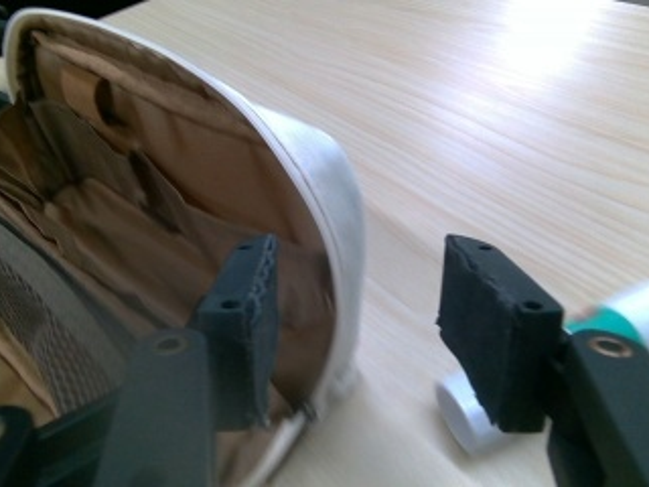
Question: whether the point at (625, 281) is farther from the viewer than the point at (528, 402)
Return a boolean.
Answer: true

Question: Depth reading at the point at (591, 149)?
Answer: 26.2 cm

Question: Out of the point at (272, 141) and the point at (27, 70), which is closer in?
Answer: the point at (272, 141)

